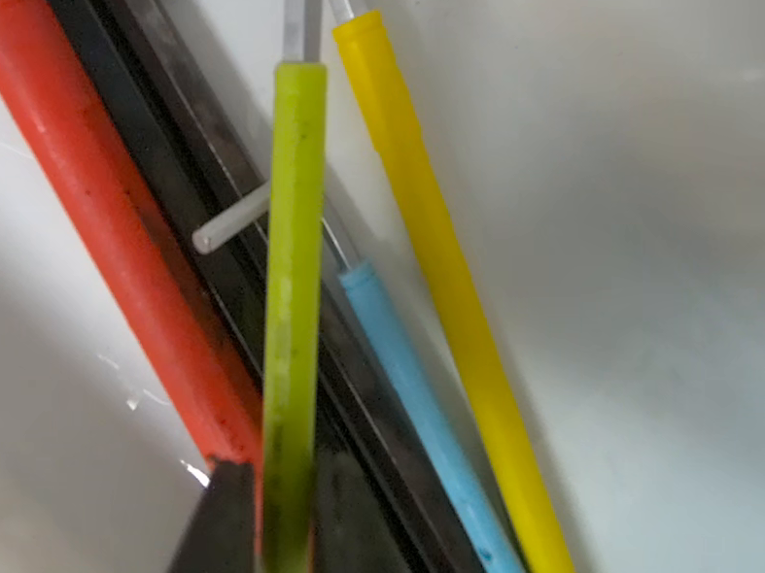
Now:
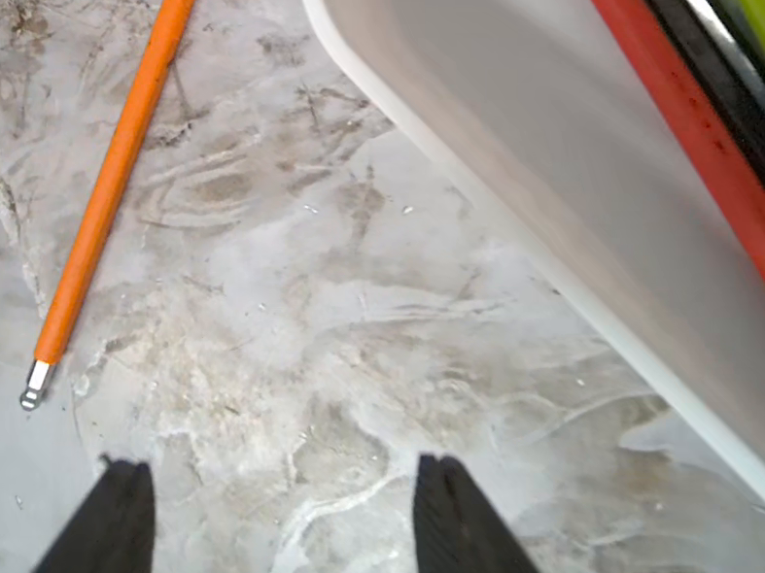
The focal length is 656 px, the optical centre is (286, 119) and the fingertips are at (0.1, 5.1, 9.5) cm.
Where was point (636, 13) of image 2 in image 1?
[171, 304]
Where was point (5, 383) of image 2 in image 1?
out of view
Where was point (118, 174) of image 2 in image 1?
out of view
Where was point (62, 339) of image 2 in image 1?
out of view
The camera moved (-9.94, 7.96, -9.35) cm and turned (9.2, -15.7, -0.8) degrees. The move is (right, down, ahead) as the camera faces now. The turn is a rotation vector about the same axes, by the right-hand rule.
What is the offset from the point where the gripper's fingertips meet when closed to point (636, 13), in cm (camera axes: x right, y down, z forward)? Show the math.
Match in image 1: (171, 304)
Lens distortion: small
With the camera's turn undone = (171, 304) rotated by (-9.2, 15.7, 0.8) degrees = (348, 421)
Shift in y = 421 - 13 = 408 px
Pixels from centre = 421 - 119 = 302 px
Depth = (focal length * move down - pixels from centre * move ahead) / shift = (656 * 7.96 - 302 * (-9.35)) / 408 = (5221.76 - (-2823.7)) / 408 = 8045.46 / 408 = 19.7 cm
Right of the camera ≈ 10.5 cm
Down from the camera ≈ -3.0 cm
From the fingertips = (right, down, depth) - fingertips = (10.5, -3.0, 19.7) - (0.1, 5.1, 9.5) = (10.4, -8.1, 10.2) cm
Would the fingertips close on that exact spot? no
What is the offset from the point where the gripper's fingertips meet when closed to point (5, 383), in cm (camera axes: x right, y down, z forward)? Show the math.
Match in image 1: out of view, so can't triangulate
Depth ≈ 28.4 cm
Right of the camera ≈ -12.2 cm
Down from the camera ≈ 10.7 cm
From the fingertips = (right, down, depth) - fingertips = (-12.2, 10.7, 28.4) - (0.1, 5.1, 9.5) = (-12.3, 5.6, 18.9) cm
Would the fingertips close on that exact spot? no
